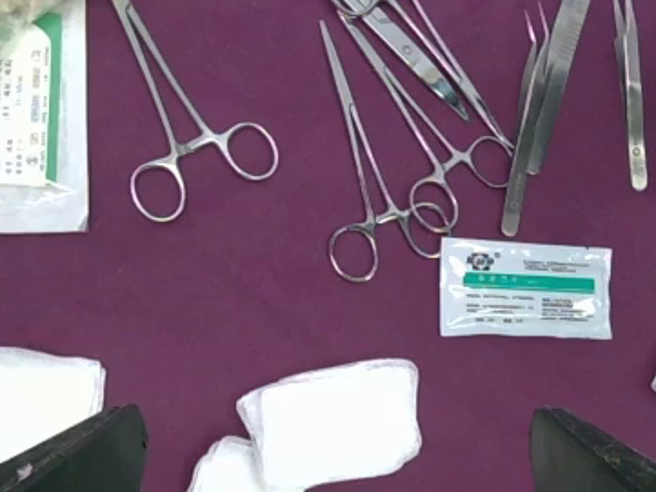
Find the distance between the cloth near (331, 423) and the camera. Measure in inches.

Around 12.8 inches

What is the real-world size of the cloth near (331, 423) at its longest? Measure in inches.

Around 3.0 inches

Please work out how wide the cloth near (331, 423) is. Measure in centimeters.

Around 5.1 centimeters

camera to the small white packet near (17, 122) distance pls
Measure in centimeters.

Around 30.7 centimeters

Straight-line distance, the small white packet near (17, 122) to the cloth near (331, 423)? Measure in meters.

Around 0.191 meters

